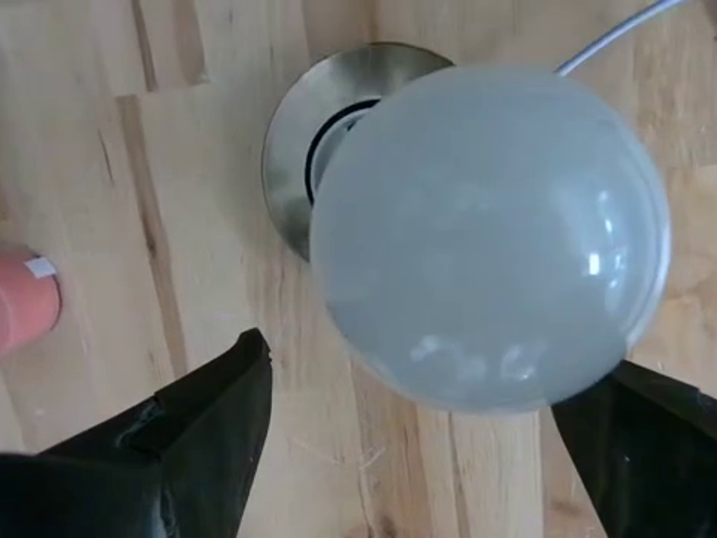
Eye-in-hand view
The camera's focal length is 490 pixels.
distance from camera to the spot at 608,317, in m? Roughly is fine. -> Estimated at 0.07 m.
Please tell me the depth of the spot at 82,296 as seen from the camera. Answer in m. Roughly is fine. -> The spot at 82,296 sits about 0.23 m away.
Camera-wise, the spot at 562,310 or the spot at 141,147, which is closer? -> That would be the spot at 562,310.
